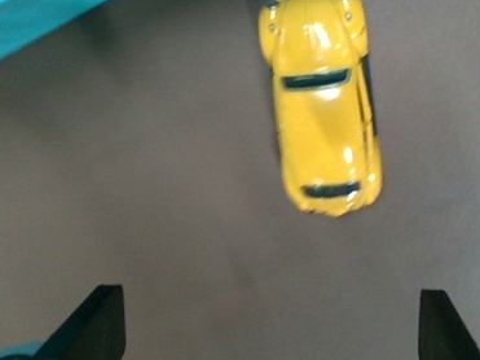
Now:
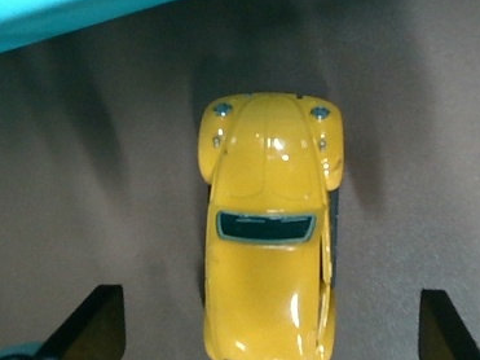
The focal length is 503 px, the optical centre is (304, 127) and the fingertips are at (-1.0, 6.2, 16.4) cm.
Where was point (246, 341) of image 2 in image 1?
[315, 166]
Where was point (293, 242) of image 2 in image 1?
[337, 85]
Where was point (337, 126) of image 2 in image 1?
[357, 3]
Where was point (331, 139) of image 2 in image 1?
[354, 12]
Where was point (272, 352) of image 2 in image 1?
[335, 172]
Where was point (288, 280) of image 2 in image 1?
[338, 113]
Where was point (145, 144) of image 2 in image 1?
[220, 49]
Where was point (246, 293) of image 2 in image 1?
[309, 128]
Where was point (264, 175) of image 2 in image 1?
[309, 44]
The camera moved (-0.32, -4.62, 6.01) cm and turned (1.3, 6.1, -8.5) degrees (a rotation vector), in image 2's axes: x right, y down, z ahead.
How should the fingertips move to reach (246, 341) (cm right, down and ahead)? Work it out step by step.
In image 1: (315, 166)
Lens distortion: small
Corrected for the turn = (315, 166) rotated by (-1.3, -6.1, 8.5) degrees = (255, 175)
Parallax in y = 175 − 341 = -166 px
Pixels from centre = 175 − 127 = 48 px
Depth = (focal length × move down − pixels from centre × move ahead) ÷ parallax = (503 × (-4.62) − 48 × 6.01) ÷ (-166) = (-2323.86 − 288.48) ÷ (-166) = -2612.34 ÷ (-166) = 15.7 cm
Right of the camera = (x − centre x) × depth ÷ focal length = (246 − 304) × 15.7 ÷ 503 = -1.8 cm
Down from the camera = (y − centre y) × depth ÷ focal length = (341 − 127) × 15.7 ÷ 503 = 6.7 cm
Offset = (right, down, depth) − fingertips = (-1.8, 6.7, 15.7) − (-1.0, 6.2, 16.4) = (-0.8, 0.5, -0.7) cm
Between the fingers? yes
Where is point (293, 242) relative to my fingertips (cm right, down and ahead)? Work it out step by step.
In image 1: (337, 85)
Lens distortion: small
Corrected for the turn = (337, 85) rotated by (-1.3, -6.1, 8.5) degrees = (289, 98)
Parallax in y = 98 − 242 = -144 px
Pixels from centre = 98 − 127 = -29 px
Depth = (focal length × move down − pixels from centre × move ahead) ÷ parallax = (503 × (-4.62) − (-29) × 6.01) ÷ (-144) = (-2323.86 − (-174.29)) ÷ (-144) = -2149.57 ÷ (-144) = 14.9 cm
Right of the camera = (x − centre x) × depth ÷ focal length = (293 − 304) × 14.9 ÷ 503 = -0.3 cm
Down from the camera = (y − centre y) × depth ÷ focal length = (242 − 127) × 14.9 ÷ 503 = 3.4 cm
Offset = (right, down, depth) − fingertips = (-0.3, 3.4, 14.9) − (-1.0, 6.2, 16.4) = (0.7, -2.8, -1.5) cm
Between the fingers? no
